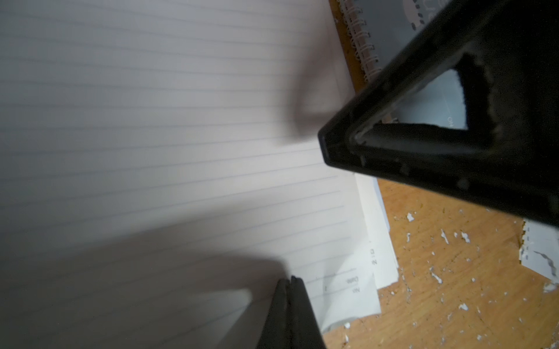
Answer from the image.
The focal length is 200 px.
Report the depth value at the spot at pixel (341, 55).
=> around 12.6 centimetres
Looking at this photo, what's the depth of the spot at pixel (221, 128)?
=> around 9.3 centimetres
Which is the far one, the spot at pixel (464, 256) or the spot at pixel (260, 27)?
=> the spot at pixel (464, 256)
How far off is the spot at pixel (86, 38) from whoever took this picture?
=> around 8.1 centimetres
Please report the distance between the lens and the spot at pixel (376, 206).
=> around 12.9 centimetres
